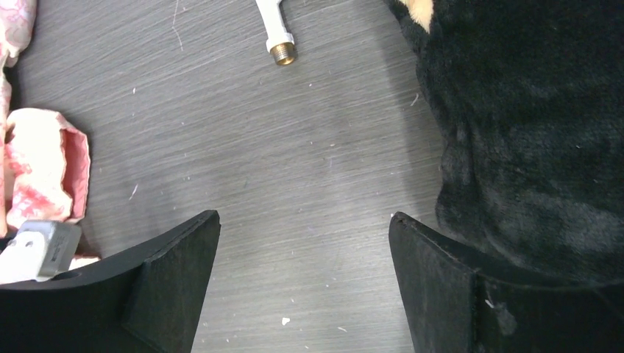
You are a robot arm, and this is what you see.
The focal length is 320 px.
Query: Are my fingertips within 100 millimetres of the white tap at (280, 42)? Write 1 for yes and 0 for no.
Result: 0
